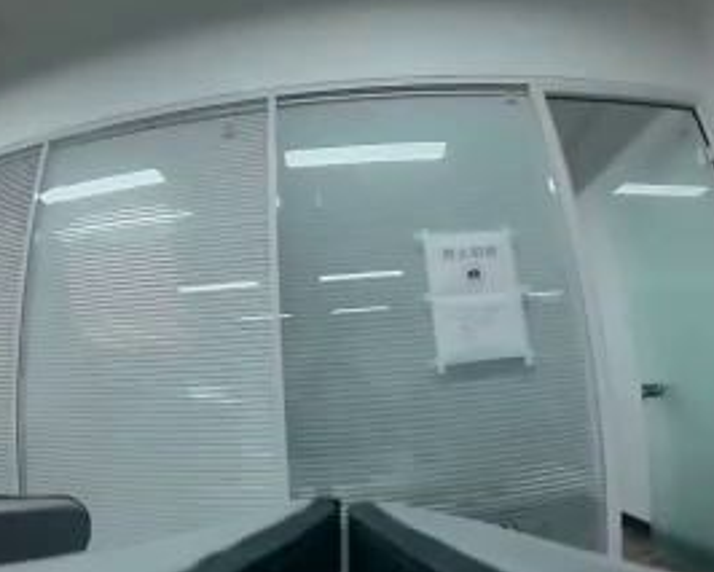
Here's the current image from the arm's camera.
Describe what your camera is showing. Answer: I see an office-style glass partition with horizontal blinds, white paper taped to the glass, reflections of ceiling lights, and a glass door on the right, with dark gripper fingers at the bottom.
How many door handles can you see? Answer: I can see one door handle.
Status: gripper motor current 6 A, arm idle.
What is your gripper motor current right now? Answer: My gripper motor current is 6 A.
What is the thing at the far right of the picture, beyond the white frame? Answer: A frosted glass door.
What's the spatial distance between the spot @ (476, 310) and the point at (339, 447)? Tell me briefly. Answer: Close to 67 centimetres.
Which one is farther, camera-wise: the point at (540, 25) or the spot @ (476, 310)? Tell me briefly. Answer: Probably the point at (540, 25).
